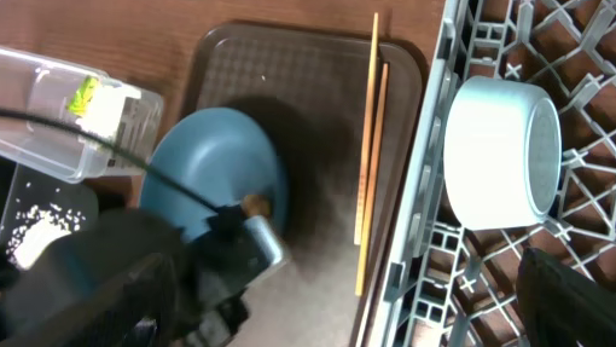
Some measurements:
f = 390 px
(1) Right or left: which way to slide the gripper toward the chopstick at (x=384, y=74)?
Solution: right
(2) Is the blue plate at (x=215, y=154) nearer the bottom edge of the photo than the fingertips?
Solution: no
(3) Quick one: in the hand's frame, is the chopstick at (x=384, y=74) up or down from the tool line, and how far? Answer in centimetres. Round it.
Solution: 4 centimeters down
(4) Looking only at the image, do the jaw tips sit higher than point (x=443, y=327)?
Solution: yes
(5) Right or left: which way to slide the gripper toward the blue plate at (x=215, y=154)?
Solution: left
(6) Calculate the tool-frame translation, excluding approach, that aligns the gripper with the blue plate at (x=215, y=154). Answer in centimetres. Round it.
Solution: 16 centimeters to the left / 14 centimeters down
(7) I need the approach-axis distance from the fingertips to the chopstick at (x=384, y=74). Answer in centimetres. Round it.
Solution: 33 centimeters
